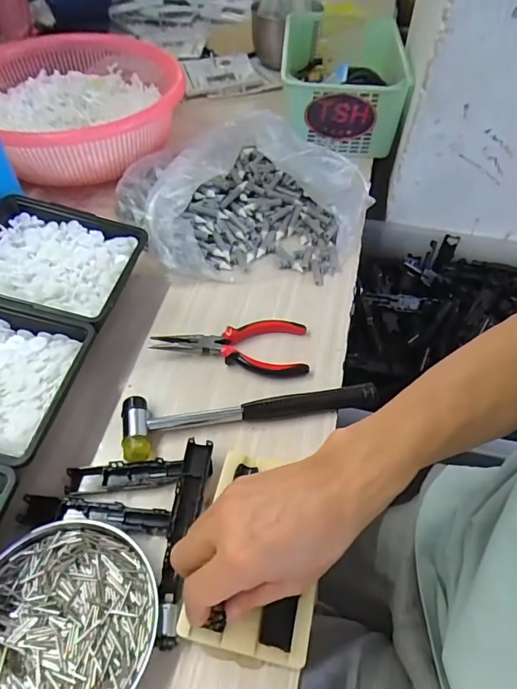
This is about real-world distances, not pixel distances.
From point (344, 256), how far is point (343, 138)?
245 mm

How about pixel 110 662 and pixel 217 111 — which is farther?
pixel 217 111

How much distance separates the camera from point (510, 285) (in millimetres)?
698

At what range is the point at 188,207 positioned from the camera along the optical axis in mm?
574

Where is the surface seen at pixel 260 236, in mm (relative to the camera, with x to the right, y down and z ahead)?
(2, -137, 587)

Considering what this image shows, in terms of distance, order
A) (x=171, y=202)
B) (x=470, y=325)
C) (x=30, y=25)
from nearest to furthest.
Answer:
(x=171, y=202) → (x=470, y=325) → (x=30, y=25)

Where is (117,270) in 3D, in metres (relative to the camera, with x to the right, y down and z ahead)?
(-0.150, -0.079, 0.492)

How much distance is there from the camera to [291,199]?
0.615m

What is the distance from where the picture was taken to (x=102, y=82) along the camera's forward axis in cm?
72.5

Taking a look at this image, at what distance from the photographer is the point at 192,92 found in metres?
0.827

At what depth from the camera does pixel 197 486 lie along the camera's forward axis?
15.05 inches

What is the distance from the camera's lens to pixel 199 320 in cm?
53.1

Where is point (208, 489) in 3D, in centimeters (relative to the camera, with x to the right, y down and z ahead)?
(-4.2, 12.3, 39.2)

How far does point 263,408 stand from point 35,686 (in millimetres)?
259

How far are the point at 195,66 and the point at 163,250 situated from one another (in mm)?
537

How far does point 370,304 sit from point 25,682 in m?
0.555

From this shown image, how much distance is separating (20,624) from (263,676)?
17.2cm

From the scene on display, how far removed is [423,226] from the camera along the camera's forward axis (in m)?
0.720

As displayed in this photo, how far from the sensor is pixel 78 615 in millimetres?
327

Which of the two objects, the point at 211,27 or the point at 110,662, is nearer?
the point at 110,662

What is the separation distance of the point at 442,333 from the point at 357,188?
24.6 cm

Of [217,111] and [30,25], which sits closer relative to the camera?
[217,111]

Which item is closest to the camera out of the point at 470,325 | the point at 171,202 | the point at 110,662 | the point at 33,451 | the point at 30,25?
the point at 110,662
